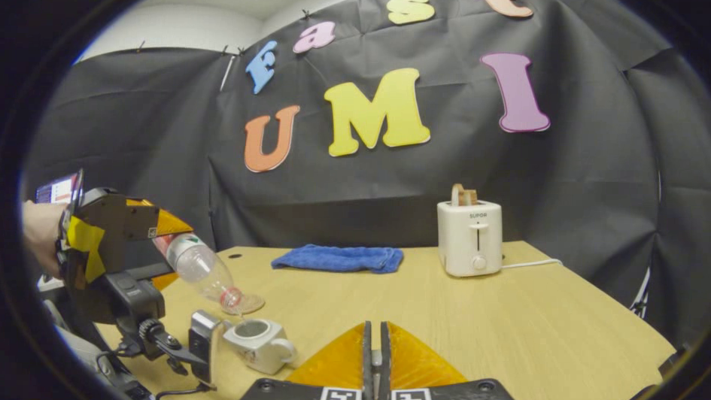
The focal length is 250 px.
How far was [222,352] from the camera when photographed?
0.747ft

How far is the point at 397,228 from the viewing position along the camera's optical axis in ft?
2.43

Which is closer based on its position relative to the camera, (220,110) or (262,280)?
(262,280)

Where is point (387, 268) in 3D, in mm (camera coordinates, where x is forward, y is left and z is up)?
(547, -75, -186)

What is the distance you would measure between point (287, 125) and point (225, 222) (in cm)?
63.3

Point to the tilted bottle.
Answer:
(201, 272)

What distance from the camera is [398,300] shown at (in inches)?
15.14

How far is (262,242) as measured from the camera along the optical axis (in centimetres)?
99.3

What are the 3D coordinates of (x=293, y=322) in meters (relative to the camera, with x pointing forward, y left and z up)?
(0.330, 0.106, -0.219)

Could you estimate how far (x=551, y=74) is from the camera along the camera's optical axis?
43.7cm

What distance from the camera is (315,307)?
0.39 metres

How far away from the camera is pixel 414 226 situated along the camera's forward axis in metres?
0.72

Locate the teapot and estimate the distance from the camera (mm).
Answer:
(259, 341), 190 mm

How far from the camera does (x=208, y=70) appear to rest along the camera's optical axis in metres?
1.14

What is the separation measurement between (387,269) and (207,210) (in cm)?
106.8

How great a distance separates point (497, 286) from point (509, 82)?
2.027 feet

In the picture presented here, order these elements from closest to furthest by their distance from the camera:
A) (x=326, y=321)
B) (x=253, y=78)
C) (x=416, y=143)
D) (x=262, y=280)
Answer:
(x=326, y=321) → (x=262, y=280) → (x=416, y=143) → (x=253, y=78)

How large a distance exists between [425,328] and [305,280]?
0.34m

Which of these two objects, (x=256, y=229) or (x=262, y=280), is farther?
(x=256, y=229)
